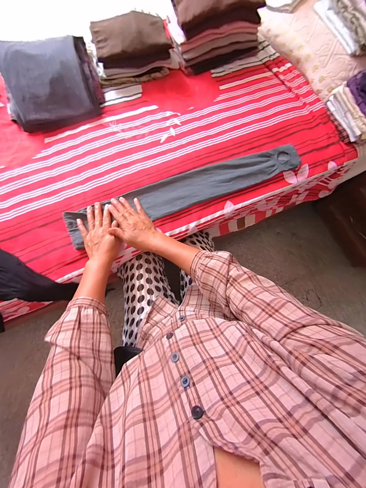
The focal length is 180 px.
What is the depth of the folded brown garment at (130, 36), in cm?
55.6
